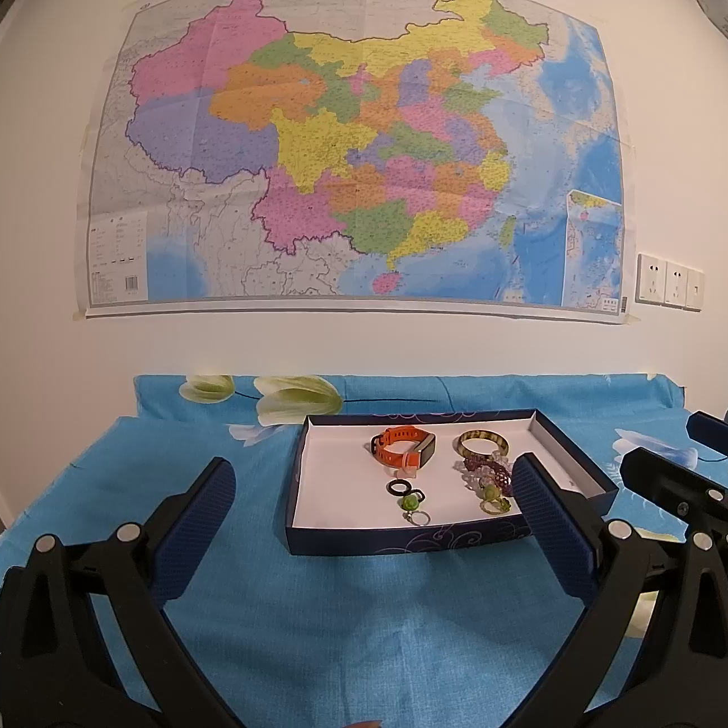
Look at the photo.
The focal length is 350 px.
If this photo were rotated a quarter turn clockwise, would the large map near (283,150) end up below or above the orange watch near (411,461)? -> Above.
Would a hand coming straight in from the left edge of the frame pass the orange watch near (411,461)'s horizontal position before reaching the large map near (283,150)'s? -> No.
